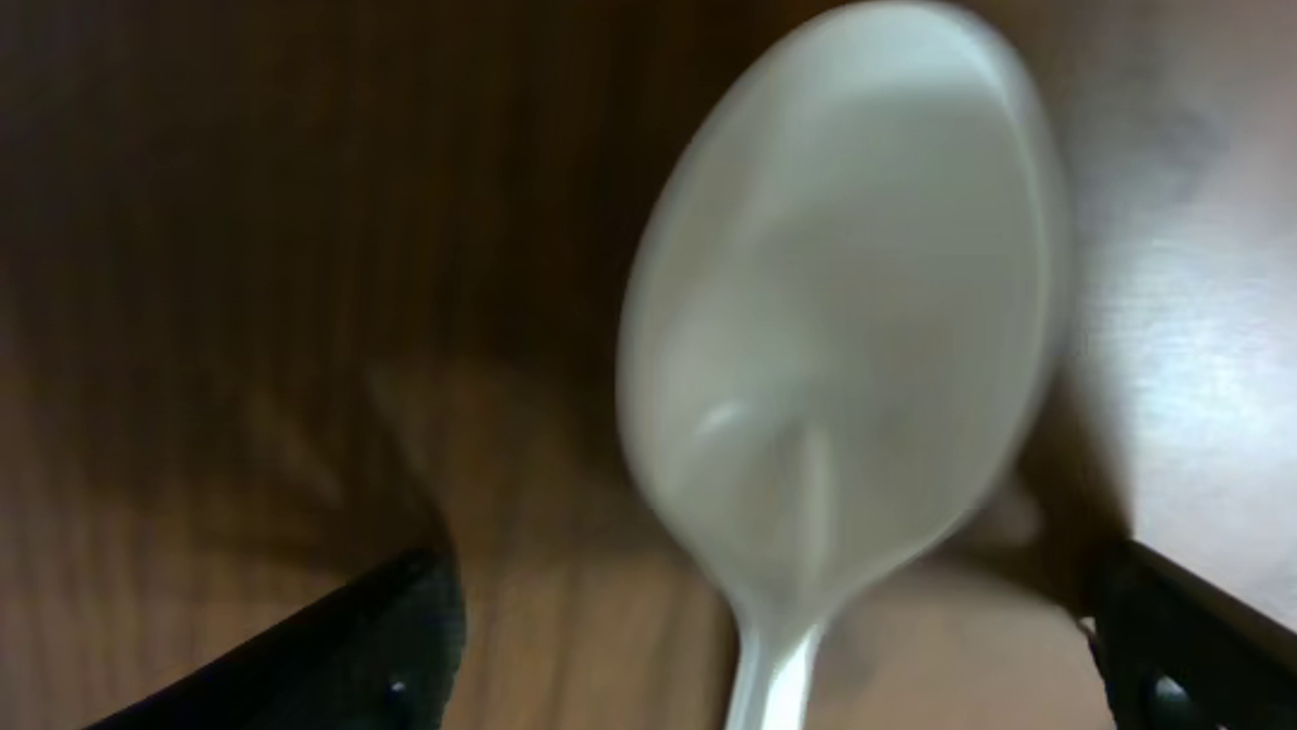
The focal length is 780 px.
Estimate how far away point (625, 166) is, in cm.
7.1
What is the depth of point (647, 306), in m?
0.074
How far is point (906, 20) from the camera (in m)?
0.062
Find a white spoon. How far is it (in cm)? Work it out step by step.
Position in the image: (846, 298)
Edge pixels: (632, 273), (1003, 469)
Span in the image = √((1003 − 632)² + (469 − 273)²) = 420 px
Real span ≈ 4.3 cm
Depth = focal length × real span / span in the image = 780 × 4.3 / 420 = 8.0 cm
